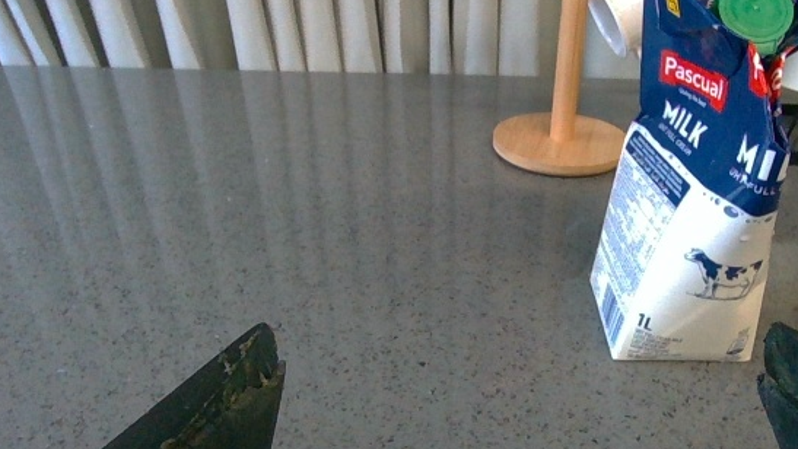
1. Up or down, and how much, to bring the fingers in line with the green cap in the wrist camera picture? (in millimeters) A rough figure will do. Say it as you would aloud.
Up twenty-five millimetres
2. The green cap on the left side of the tool? True or false?
False
3. fingertips to the green cap, forward component along the gripper's axis only? (in millimeters) A rough figure will do. Say it as you would aloud.
One hundred sixty-two millimetres
